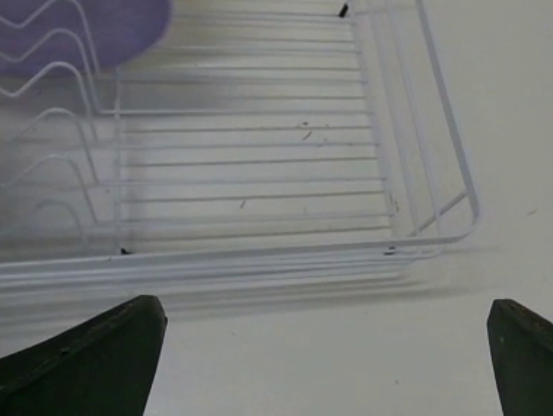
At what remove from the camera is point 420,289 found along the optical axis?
16.42 inches

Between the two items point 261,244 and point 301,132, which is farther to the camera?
point 301,132

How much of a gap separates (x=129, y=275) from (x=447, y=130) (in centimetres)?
28.2

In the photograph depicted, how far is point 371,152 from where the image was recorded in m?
0.465

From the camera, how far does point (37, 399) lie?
3.87 inches

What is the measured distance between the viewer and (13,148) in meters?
0.434

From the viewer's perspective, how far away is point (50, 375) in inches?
4.03

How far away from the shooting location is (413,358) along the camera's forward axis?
0.393 m

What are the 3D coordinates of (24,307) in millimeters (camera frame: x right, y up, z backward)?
(-161, -64, -385)

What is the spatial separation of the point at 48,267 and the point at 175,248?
0.082m

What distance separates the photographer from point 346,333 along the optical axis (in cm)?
39.7

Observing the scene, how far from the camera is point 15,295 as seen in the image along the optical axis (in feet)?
1.274

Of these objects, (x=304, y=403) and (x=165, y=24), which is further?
(x=165, y=24)

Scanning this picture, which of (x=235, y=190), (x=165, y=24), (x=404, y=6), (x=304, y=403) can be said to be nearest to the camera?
(x=304, y=403)

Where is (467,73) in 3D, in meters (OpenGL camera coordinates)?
(0.175, 0.123, -0.514)

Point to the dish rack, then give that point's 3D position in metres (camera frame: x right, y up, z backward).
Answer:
(428, 111), at (0.131, 0.083, -0.489)

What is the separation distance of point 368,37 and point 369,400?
0.318 metres

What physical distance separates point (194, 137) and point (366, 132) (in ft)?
0.455
